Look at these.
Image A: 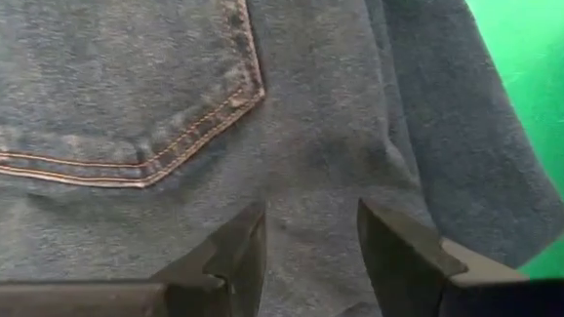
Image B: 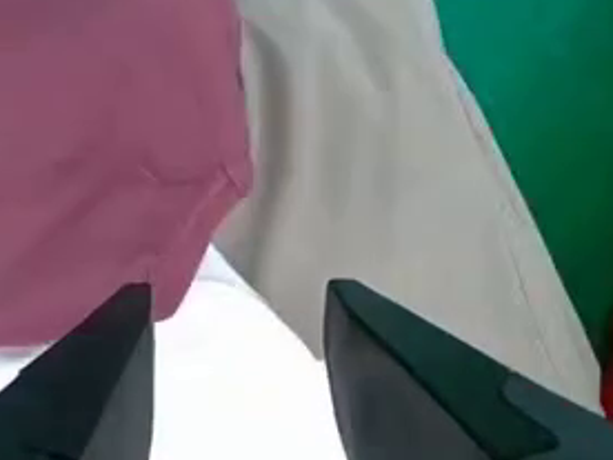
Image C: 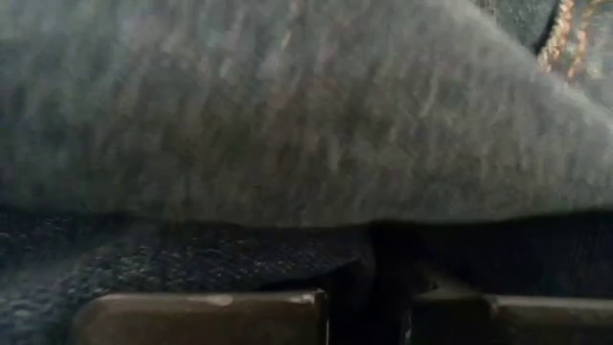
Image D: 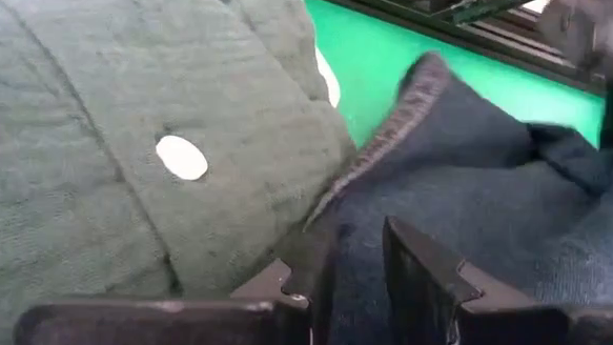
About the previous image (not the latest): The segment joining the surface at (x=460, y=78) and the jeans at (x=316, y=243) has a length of 0.049 metres.
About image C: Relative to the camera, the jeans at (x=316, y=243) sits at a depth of 0.067 metres.
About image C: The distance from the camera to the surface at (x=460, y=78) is 0.069 metres.
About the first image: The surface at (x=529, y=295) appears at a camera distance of 0.042 metres.
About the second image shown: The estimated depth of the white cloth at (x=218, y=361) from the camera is 0.192 metres.
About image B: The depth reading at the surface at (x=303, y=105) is 0.215 metres.
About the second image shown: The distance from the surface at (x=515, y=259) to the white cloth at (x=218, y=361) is 0.099 metres.
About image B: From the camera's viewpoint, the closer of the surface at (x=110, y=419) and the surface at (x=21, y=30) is the surface at (x=110, y=419).
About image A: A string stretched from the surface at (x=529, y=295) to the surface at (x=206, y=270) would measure 0.050 metres.
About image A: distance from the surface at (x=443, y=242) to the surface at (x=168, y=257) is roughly 0.119 metres
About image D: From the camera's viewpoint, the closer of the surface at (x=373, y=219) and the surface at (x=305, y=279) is the surface at (x=305, y=279).
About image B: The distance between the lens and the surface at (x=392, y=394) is 0.088 metres.
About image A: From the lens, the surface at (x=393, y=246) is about 0.079 metres away.
